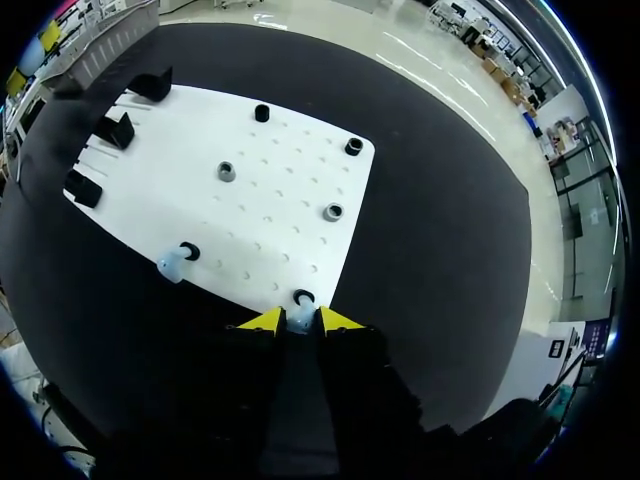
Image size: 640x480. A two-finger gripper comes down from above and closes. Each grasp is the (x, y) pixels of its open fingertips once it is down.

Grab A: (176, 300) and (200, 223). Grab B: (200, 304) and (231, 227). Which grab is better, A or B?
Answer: A

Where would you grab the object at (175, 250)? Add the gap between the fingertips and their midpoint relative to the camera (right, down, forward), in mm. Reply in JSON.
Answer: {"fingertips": [[162, 251], [208, 269]], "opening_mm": 37, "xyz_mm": [-80, 17, 119]}

